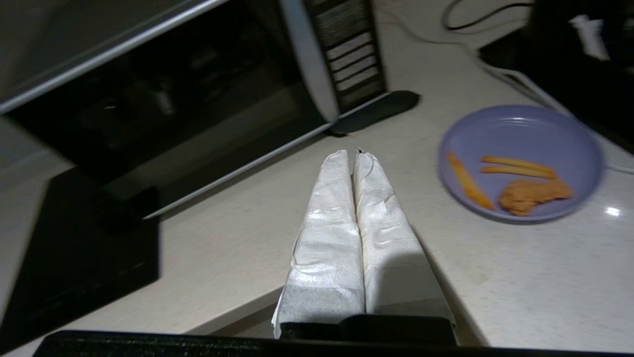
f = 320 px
Length of the straight line joining the plate seen at (x=520, y=160) and the spot at pixel (x=571, y=341), in centimeters?
Approximately 22.2 centimetres.
So is the spot at pixel (x=247, y=33) further from the camera than 20 centimetres, would you say? Yes or no?
Yes.
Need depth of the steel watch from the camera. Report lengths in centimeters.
No steel watch in view.
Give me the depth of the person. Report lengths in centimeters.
Not found.
Tell me the depth offset from the spot at pixel (x=536, y=158) to the spot at pixel (x=448, y=56). Report lengths in centimeters.
Approximately 16.6 centimetres.
